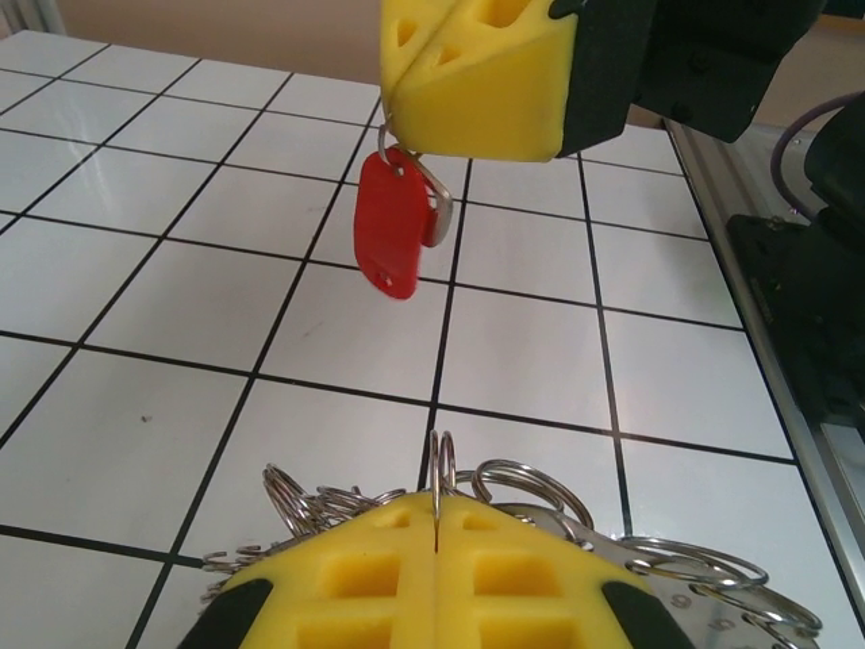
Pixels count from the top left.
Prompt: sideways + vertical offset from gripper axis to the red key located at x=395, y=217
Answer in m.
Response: 0.01 metres left / 0.04 metres up

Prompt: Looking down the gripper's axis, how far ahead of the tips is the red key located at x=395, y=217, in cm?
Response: approx. 6 centimetres

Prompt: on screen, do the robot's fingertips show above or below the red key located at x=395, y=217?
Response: below

